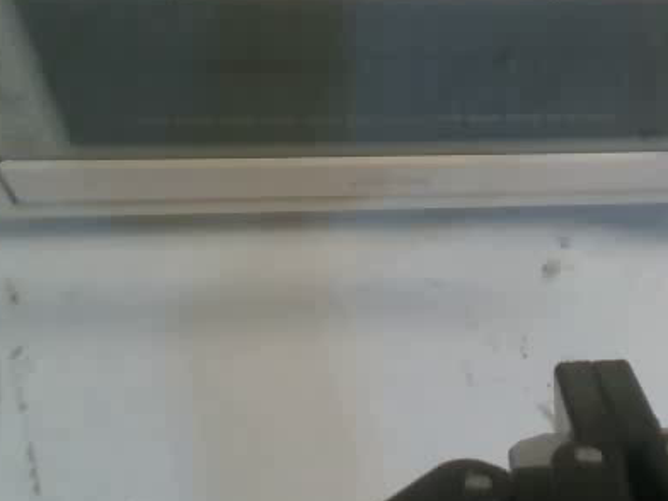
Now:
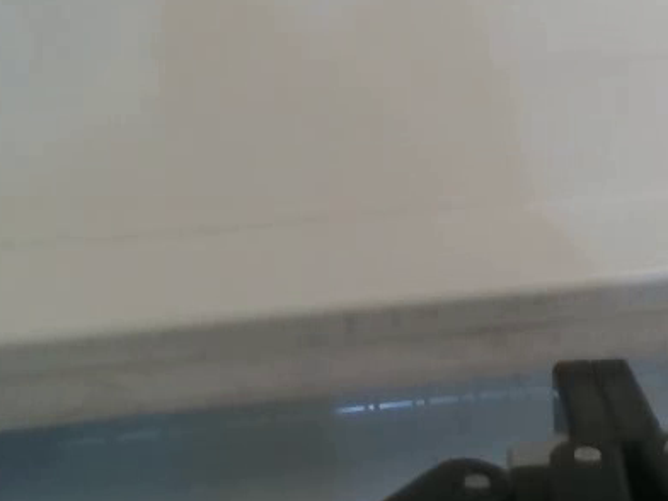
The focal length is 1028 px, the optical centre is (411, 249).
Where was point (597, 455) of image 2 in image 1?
on the gripper
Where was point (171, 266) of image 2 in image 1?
out of view
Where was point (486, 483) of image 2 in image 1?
on the gripper
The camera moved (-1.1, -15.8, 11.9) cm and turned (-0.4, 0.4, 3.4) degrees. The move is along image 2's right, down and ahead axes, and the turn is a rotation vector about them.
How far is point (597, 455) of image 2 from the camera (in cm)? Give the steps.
Same point in image 1: it moves with the camera, so can't triangulate
Depth: about 13.7 cm
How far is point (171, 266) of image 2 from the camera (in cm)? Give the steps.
Same point in image 1: out of view, so can't triangulate
Depth: about 20.7 cm
